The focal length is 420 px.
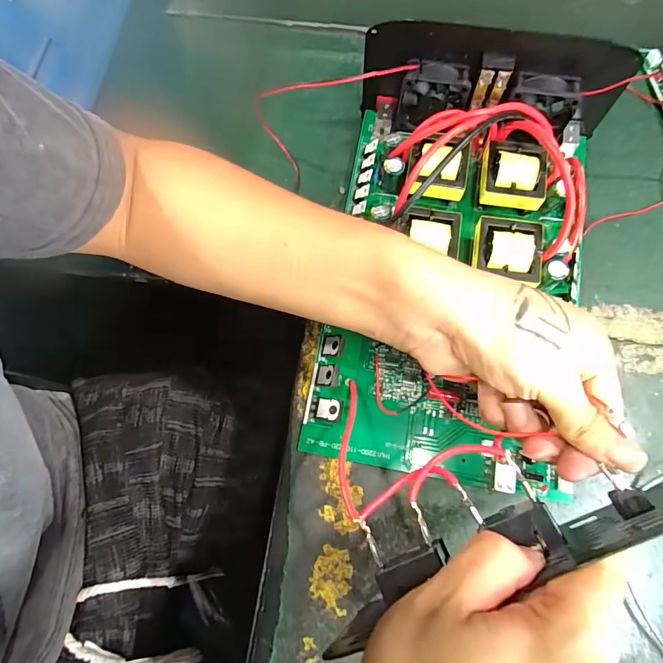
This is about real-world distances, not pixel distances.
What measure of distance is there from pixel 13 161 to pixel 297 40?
0.315 meters

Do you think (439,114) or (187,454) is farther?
(187,454)

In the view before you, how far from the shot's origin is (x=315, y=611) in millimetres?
267

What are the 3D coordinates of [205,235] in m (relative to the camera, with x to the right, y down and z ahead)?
(-0.075, -0.057, 0.250)

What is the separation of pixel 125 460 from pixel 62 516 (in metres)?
0.062

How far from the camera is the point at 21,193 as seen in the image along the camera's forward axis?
0.201 metres

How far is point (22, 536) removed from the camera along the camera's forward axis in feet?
0.828

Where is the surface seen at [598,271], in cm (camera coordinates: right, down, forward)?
(20.8, -4.7, 32.6)

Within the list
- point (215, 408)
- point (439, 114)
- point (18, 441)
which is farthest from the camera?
point (215, 408)

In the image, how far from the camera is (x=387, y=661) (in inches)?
5.89

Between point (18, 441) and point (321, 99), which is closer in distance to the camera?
point (18, 441)

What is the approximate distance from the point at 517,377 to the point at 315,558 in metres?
0.179

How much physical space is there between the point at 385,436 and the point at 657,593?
19.2 cm

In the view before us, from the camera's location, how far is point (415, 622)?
0.154 meters

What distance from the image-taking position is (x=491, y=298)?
197 millimetres

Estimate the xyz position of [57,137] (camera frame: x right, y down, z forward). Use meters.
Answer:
(-0.137, -0.097, 0.210)

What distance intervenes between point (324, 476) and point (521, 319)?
0.170 m

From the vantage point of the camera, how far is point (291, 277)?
0.789 feet

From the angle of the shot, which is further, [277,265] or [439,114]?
[439,114]

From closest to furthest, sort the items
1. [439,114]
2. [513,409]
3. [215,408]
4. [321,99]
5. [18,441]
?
[513,409] < [18,441] < [439,114] < [321,99] < [215,408]

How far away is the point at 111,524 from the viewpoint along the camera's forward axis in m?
0.355

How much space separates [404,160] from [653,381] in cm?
24.4

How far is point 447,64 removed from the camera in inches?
12.11
